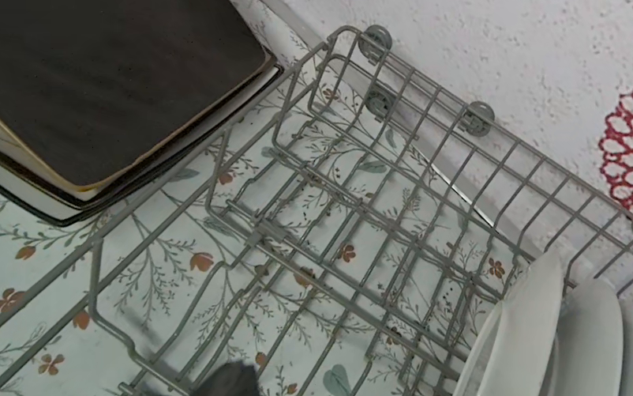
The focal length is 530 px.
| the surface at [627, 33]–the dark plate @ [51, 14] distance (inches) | 17.0 |
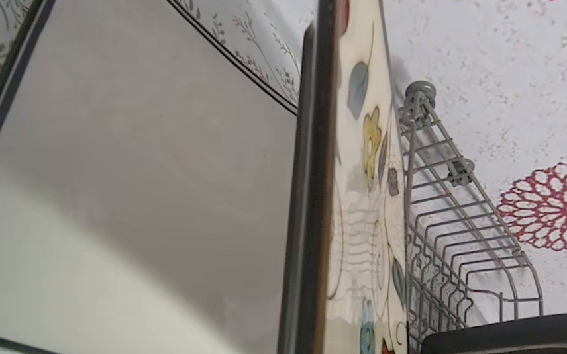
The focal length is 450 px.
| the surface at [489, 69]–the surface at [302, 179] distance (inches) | 17.4 |
